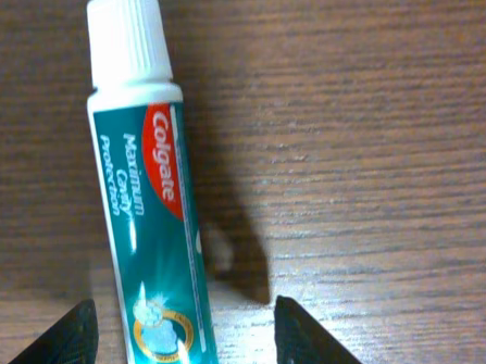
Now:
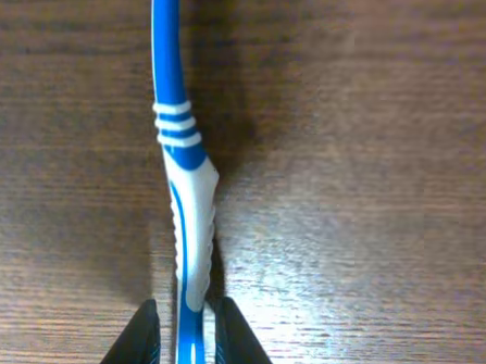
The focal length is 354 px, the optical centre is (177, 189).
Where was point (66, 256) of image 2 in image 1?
out of view
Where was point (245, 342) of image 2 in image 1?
on the gripper
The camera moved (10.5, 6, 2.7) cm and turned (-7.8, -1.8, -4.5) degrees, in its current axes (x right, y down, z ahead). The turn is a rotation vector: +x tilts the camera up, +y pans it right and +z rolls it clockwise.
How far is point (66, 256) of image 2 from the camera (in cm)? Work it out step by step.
Same point in image 1: out of view, so can't triangulate
Depth by eye ≈ 9.7 cm
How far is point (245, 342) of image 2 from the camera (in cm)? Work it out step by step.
Same point in image 1: it moves with the camera, so can't triangulate
Depth by eye ≈ 6.9 cm
